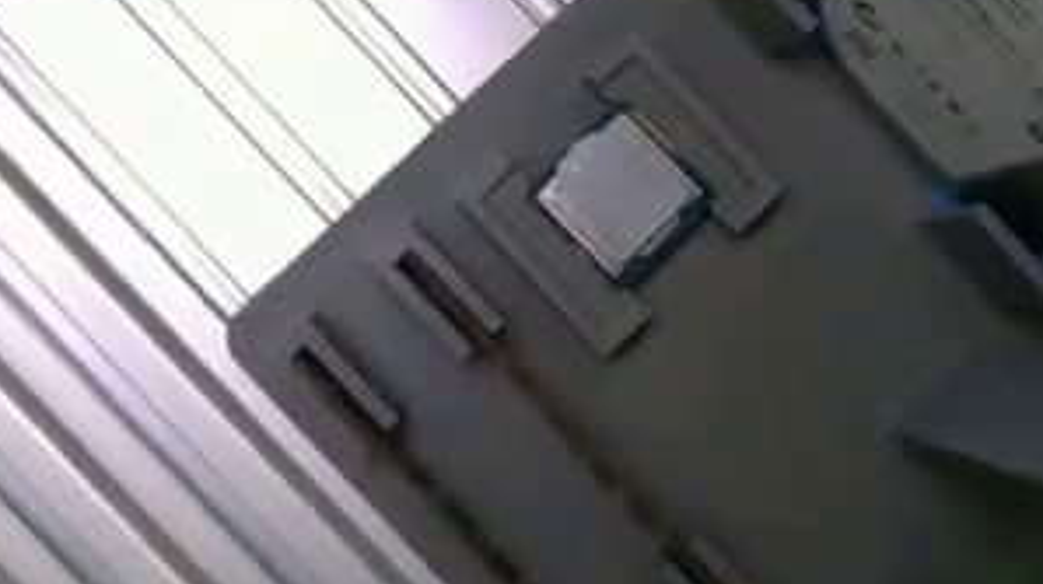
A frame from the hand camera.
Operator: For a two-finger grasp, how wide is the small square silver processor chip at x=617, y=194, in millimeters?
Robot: Around 36 mm
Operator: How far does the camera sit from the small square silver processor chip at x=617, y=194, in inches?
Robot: Around 14 in
